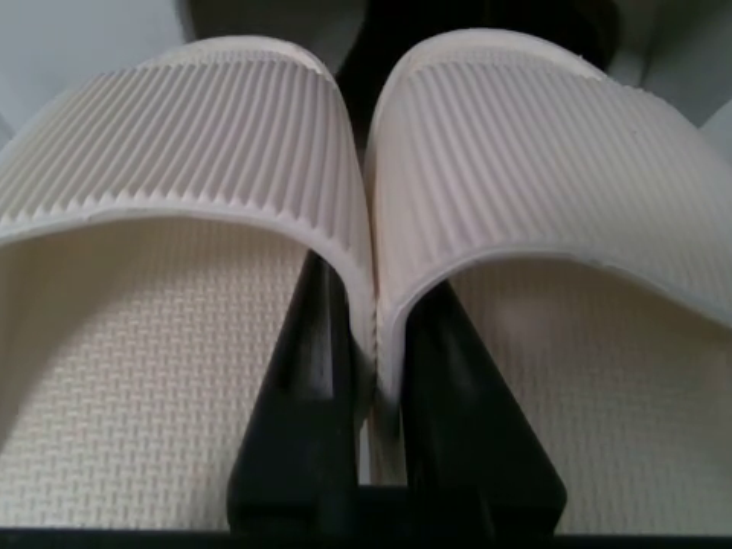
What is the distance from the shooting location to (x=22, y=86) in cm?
39.8

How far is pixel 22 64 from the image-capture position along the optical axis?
371 millimetres

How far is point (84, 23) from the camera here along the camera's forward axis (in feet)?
1.00

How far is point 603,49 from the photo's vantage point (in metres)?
0.38

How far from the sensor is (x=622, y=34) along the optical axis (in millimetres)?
397

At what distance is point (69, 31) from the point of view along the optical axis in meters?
0.32

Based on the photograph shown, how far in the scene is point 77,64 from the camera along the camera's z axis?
34.7cm

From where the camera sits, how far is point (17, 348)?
12.7 centimetres

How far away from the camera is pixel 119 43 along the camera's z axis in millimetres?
310
